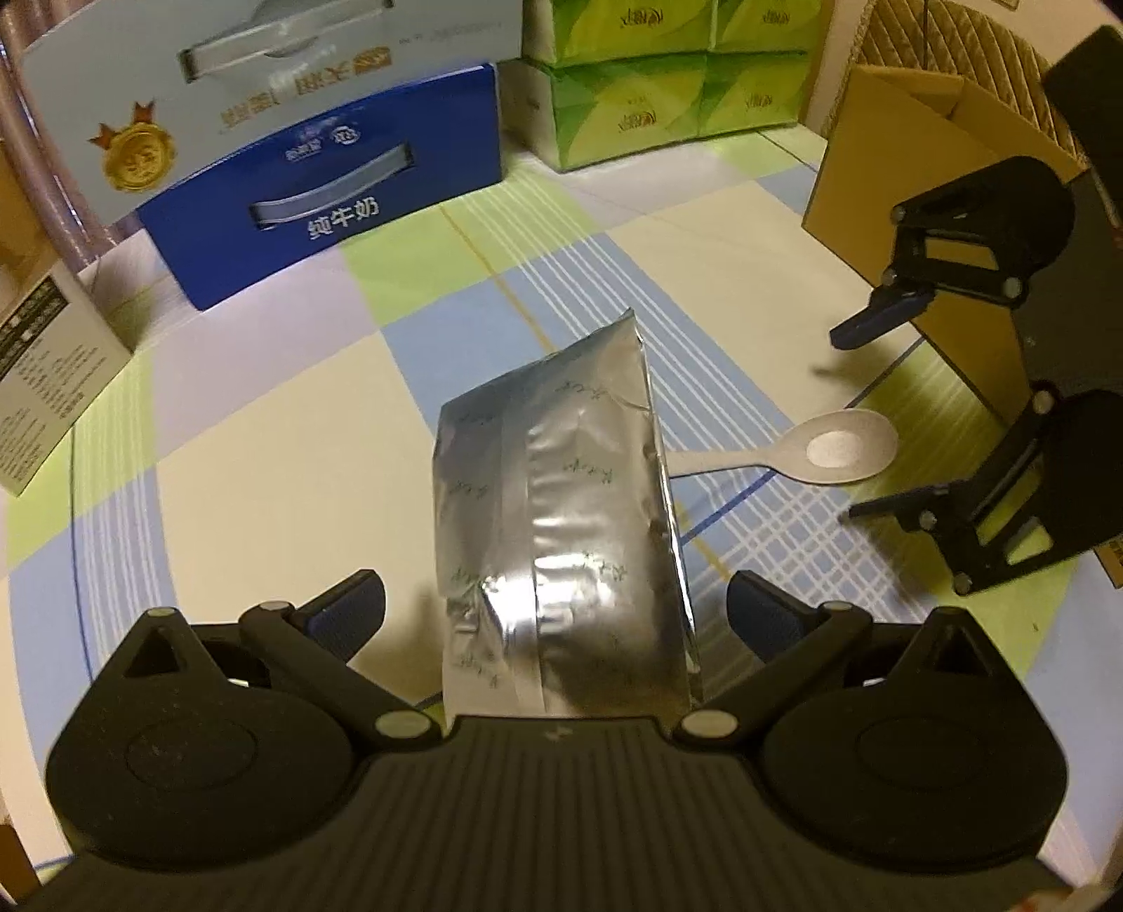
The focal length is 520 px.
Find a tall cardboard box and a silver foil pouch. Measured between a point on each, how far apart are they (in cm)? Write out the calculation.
Tall cardboard box: at (910, 131), depth ~ 19.3 cm
Silver foil pouch: at (559, 562), depth ~ 15.0 cm
Gap across the image ~ 27.7 cm
Depth gap = 19.3 - 15.0 = 4.3 cm
Total distance = sqrt(gap across the image**2 + depth gap**2) = sqrt(27.7**2 + 4.3**2) = 28.0 cm
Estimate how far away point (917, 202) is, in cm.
15.2
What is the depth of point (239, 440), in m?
0.223
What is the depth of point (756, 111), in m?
0.355
